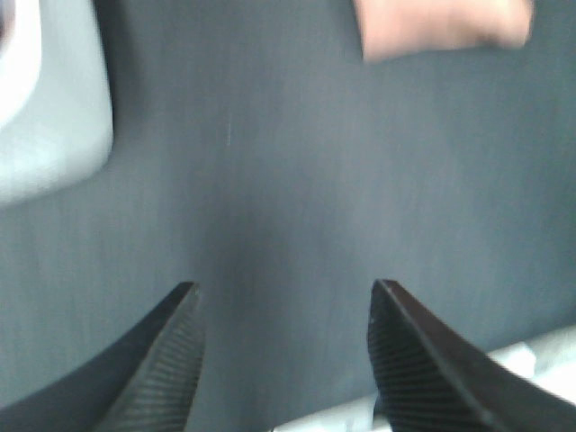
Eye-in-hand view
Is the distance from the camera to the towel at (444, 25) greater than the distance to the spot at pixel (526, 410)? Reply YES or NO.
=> YES
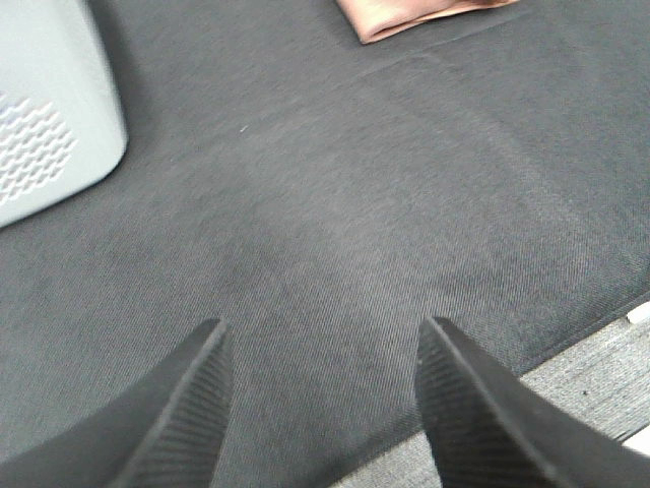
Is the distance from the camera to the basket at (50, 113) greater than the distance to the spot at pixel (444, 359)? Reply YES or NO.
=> YES
